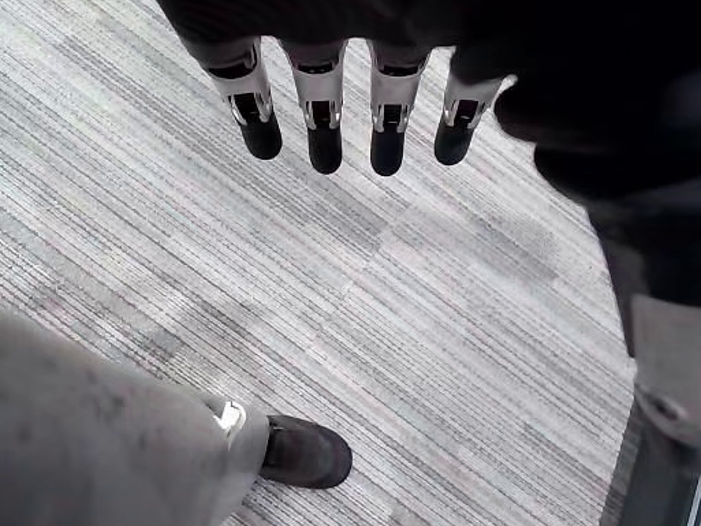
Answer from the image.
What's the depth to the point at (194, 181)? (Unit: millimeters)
Estimated at 578 millimeters.
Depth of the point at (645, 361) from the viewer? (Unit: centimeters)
Looks like 7.9 centimeters.
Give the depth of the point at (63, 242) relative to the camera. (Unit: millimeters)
516 millimeters.
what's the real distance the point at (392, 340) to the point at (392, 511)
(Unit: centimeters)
Best guess: 19.9 centimeters.
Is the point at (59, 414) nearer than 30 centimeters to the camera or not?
yes
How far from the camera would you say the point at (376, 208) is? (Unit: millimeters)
The depth is 623 millimeters.
